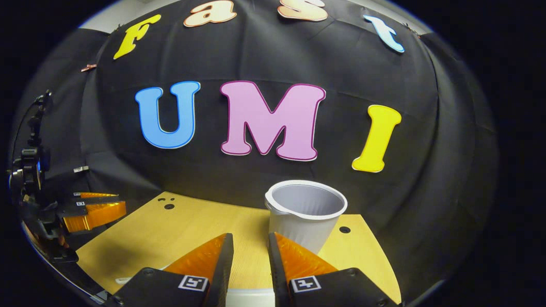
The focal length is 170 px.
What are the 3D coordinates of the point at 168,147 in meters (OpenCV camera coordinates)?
(-0.434, -0.034, 0.592)

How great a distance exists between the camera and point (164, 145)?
1.923 feet

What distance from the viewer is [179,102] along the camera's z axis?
1.691 feet

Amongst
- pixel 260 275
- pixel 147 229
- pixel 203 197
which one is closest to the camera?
pixel 260 275

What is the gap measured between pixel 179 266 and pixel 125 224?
67.0 centimetres

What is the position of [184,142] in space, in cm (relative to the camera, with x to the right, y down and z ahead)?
(-34.6, -5.6, 58.2)

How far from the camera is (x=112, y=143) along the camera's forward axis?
57.5 centimetres

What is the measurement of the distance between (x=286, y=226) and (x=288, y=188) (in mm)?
162

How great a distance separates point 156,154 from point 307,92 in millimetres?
683

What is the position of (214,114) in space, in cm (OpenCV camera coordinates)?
(-20.2, -15.9, 54.6)

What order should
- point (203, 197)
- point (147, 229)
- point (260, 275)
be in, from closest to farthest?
point (260, 275) < point (147, 229) < point (203, 197)

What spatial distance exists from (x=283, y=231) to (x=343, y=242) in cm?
30.9

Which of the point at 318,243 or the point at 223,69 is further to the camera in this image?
the point at 223,69

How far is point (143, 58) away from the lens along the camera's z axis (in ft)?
1.407

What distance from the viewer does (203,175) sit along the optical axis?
0.656 metres

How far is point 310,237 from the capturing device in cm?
36.0

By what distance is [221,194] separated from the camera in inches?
27.41

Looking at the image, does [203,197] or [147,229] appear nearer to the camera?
[147,229]

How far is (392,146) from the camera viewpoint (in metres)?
0.544

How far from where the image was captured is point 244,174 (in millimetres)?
641

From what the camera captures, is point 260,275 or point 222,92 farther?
point 222,92

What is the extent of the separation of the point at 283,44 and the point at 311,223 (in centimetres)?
60.6

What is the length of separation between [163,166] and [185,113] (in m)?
0.317
